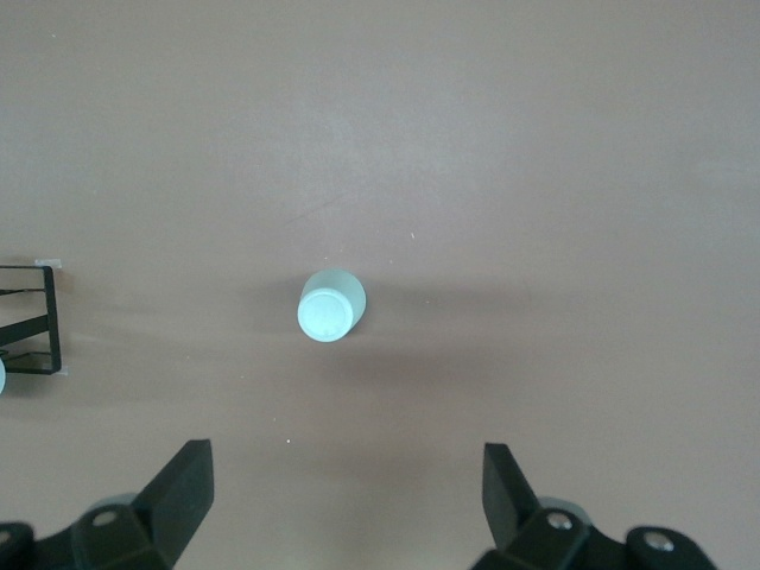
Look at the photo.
What left-right and up-down translation of the end effector aligns it with the blue cup at pixel (x=334, y=297), leaving depth alone, in centimeters? Just the number. Positive means left and down.
(+3.5, -1.4)
how far ahead of the gripper tips is the blue cup at pixel (x=334, y=297) along its axis
(in centimeters) Just the number.
30.3
